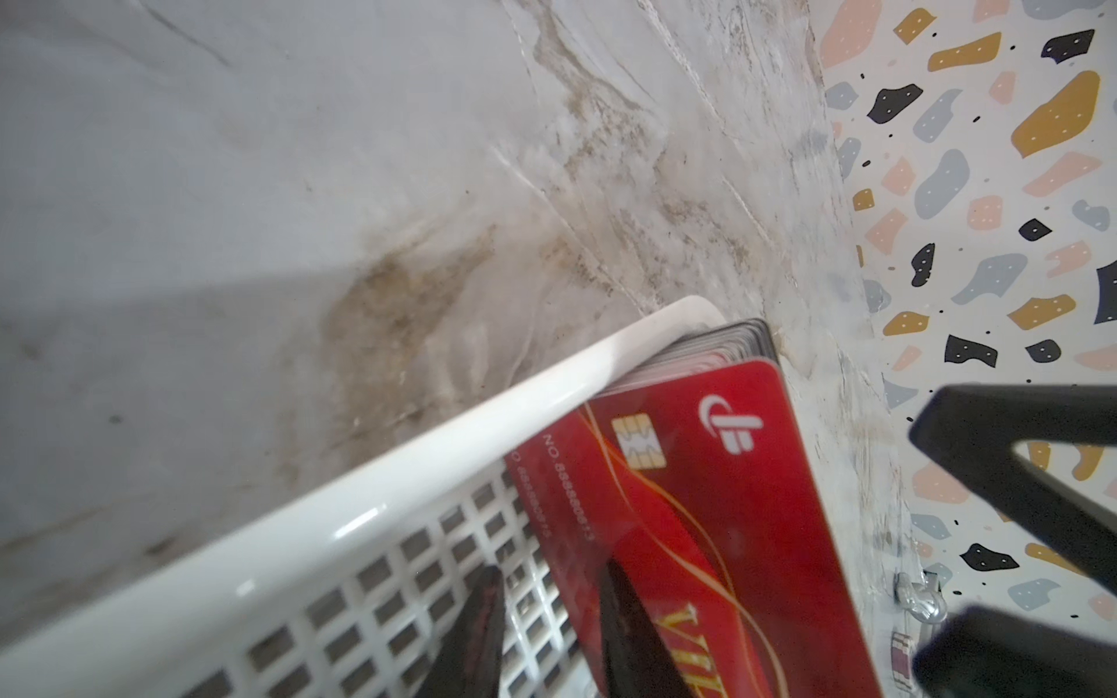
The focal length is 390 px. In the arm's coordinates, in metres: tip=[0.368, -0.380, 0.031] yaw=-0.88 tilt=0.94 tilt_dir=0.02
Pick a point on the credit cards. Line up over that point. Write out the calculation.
Credit cards: pixel (696, 484)
Spot straight below the gripper: (525, 574)
Offset right in the picture ≈ 0.002 m
Offset up in the picture ≈ 0.024 m
Picture right, in the arm's axes = (cos(yaw), sin(yaw)) = (cos(-0.88), sin(-0.88)) = (0.637, -0.771)
Picture up, in the arm's axes = (-sin(yaw), cos(yaw)) = (0.771, 0.637)
Move = offset right × picture right + offset up × picture up = 0.002 × (0.637, -0.771) + 0.024 × (0.771, 0.637) = (0.020, 0.014) m
Target = tip + move = (0.368, -0.380) + (0.020, 0.014) = (0.388, -0.366) m
Length of the move = √(0.020² + 0.014²) = 0.024 m
Lined up to begin with (within 0.02 m)? 0.024 ≥ 0.02, so no
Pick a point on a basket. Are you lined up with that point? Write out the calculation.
Basket: pixel (423, 446)
Spot straight below the gripper: (525, 574)
Offset right in the picture ≈ -0.046 m
Offset up in the picture ≈ 0.030 m
Picture right, in the arm's axes = (cos(yaw), sin(yaw)) = (cos(-0.88), sin(-0.88)) = (0.637, -0.771)
Picture up, in the arm's axes = (-sin(yaw), cos(yaw)) = (0.771, 0.637)
Move = offset right × picture right + offset up × picture up = -0.046 × (0.637, -0.771) + 0.030 × (0.771, 0.637) = (-0.006, 0.055) m
Target = tip + move = (0.368, -0.380) + (-0.006, 0.055) = (0.362, -0.325) m
Length of the move = √((-0.006)² + 0.055²) = 0.055 m
Lined up (within 0.02 m)? 0.055 ≥ 0.02, so no
